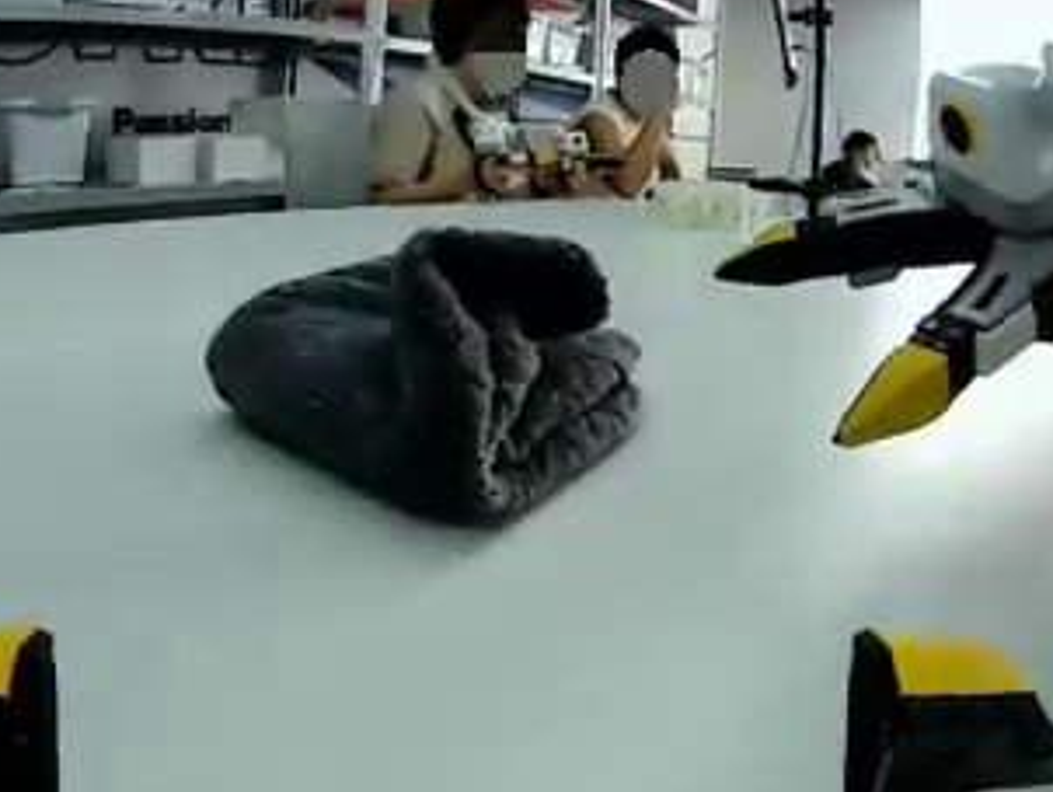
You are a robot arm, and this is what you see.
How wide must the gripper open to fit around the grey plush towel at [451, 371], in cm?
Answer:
15.9
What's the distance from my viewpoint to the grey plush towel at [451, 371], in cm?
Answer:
28.1
